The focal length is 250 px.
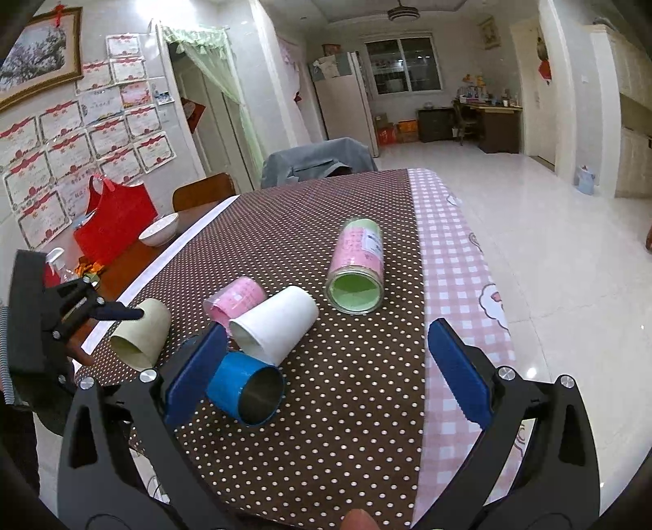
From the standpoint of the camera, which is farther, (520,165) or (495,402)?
(520,165)

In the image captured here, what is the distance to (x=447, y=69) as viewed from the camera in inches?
133.68

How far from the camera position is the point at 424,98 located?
3.89 meters

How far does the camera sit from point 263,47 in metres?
1.76

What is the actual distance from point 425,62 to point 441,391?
206.65 inches

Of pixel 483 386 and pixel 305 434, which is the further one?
pixel 305 434

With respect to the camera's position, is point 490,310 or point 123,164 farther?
point 123,164

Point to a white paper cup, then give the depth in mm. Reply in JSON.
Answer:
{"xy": [277, 322], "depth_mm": 242}

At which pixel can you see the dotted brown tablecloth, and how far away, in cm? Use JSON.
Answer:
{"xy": [346, 408], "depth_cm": 20.0}

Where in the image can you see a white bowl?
[159,230]

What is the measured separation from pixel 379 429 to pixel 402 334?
0.356 ft

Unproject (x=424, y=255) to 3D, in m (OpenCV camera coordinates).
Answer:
(0.147, 0.004, 0.360)

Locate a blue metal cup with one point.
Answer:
(245, 391)

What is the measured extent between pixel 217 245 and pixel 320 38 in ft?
15.93

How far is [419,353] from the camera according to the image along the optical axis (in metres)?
0.23

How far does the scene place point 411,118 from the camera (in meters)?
4.17

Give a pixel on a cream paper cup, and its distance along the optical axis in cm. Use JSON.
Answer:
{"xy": [141, 332], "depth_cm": 26.0}

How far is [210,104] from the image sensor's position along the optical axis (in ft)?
6.54

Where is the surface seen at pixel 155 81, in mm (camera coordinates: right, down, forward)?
(-1117, -1110, 1059)

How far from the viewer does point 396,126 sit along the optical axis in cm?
416.6

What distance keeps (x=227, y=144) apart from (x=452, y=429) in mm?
2684

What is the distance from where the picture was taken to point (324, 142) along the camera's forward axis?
39.60 inches

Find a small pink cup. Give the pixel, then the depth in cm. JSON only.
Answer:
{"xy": [236, 300], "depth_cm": 29.1}
